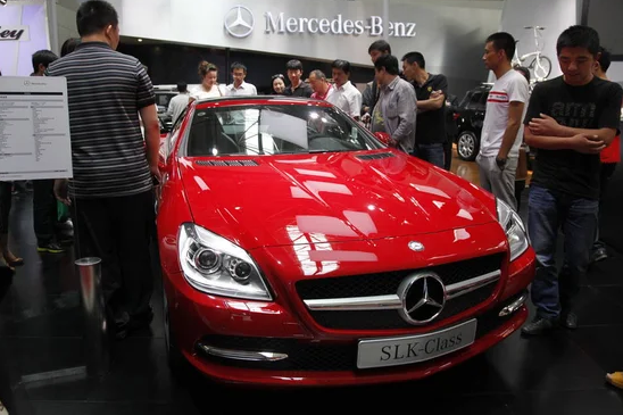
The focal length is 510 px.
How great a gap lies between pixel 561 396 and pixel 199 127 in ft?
7.28

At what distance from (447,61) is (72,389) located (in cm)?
1099

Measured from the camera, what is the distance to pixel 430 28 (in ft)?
36.5

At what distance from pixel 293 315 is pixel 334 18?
9.67m

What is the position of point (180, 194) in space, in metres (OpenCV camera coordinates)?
(-0.56, -0.05, 2.13)

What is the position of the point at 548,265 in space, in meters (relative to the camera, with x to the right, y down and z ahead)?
(1.19, 0.29, 2.56)

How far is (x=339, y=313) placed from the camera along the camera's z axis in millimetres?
1670

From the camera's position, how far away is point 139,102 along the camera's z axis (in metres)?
2.36

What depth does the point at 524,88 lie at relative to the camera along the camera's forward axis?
3095mm

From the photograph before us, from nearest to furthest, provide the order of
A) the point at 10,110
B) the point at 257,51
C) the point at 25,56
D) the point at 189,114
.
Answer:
the point at 10,110 → the point at 189,114 → the point at 25,56 → the point at 257,51

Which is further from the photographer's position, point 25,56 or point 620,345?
point 25,56

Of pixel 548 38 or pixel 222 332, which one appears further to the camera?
pixel 548 38

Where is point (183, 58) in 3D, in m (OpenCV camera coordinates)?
(-3.04, -3.54, 11.93)

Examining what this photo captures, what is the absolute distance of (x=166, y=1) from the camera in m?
9.94

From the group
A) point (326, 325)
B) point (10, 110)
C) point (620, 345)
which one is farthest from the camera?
point (620, 345)

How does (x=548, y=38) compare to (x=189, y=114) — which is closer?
(x=189, y=114)

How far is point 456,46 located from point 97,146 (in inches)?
421

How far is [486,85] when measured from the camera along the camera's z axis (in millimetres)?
9068

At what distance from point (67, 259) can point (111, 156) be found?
192 centimetres

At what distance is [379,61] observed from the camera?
4.00 m

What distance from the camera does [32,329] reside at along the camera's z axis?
2720 millimetres

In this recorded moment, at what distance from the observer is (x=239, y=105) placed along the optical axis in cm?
310

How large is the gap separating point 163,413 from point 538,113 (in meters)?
2.17
